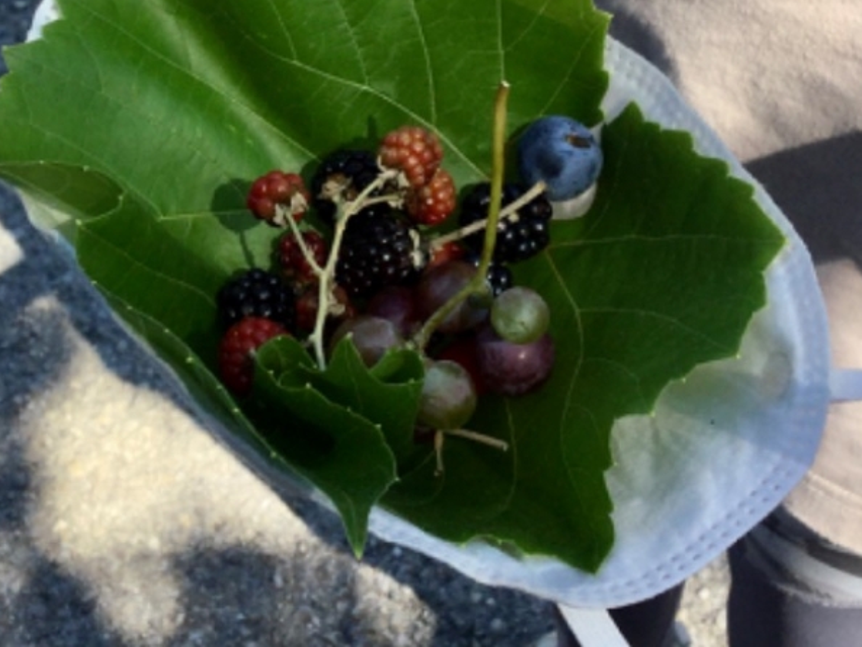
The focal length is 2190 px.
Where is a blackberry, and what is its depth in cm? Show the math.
Location: (510, 229)
Endpoints: (465, 196), (547, 244)
Size in pixels = sqrt((547 - 465)**2 + (244 - 196)**2) = 95 px
Physical size ~ 1.8 cm
Depth = focal length * physical size / size in pixels = 2190 * 1.8 / 95 = 41.5 cm
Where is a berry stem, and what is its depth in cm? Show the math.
Location: (488, 224)
Endpoints: (421, 348), (510, 86)
Size in pixels = sqrt((510 - 421)**2 + (348 - 86)**2) = 277 px
Physical size ~ 5.1 cm
Depth = focal length * physical size / size in pixels = 2190 * 5.1 / 277 = 40.3 cm
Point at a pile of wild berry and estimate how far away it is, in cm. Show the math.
Location: (412, 264)
Endpoints: (221, 311), (588, 205)
Size in pixels = sqrt((588 - 221)**2 + (311 - 205)**2) = 382 px
Physical size ~ 7.4 cm
Depth = focal length * physical size / size in pixels = 2190 * 7.4 / 382 = 42.4 cm
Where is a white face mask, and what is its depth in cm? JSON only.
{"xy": [690, 428], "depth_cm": 40.6}
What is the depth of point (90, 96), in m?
0.42
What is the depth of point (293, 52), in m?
0.43
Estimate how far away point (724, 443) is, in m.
0.40
